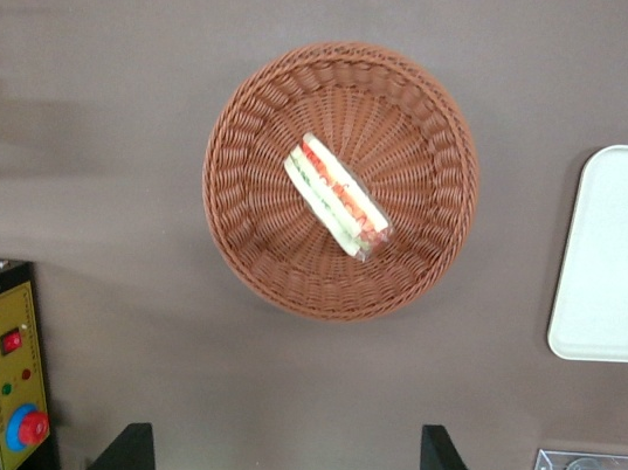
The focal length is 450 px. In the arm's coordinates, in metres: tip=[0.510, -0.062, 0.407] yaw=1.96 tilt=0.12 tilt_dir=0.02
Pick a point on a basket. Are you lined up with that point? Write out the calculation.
Basket: at (382, 115)
Where the gripper would land: (326, 238)
Offset right in the image ~ 0.063 m
Offset up in the image ~ 0.138 m
Image right, in the arm's axes = (cos(yaw), sin(yaw)) = (cos(1.96), sin(1.96)) = (-0.379, 0.925)
Image up, in the arm's axes = (-sin(yaw), cos(yaw)) = (-0.925, -0.379)
Move = offset right * image right + offset up * image up = 0.063 * (-0.379, 0.925) + 0.138 * (-0.925, -0.379) = (-0.152, 0.006) m
Target = tip + move = (0.510, -0.062) + (-0.152, 0.006) = (0.358, -0.056) m
Distance to move = sqrt((-0.152)**2 + 0.006**2) = 0.152 m
Lined up (within 0.02 m)? 0.152 >= 0.02, so no
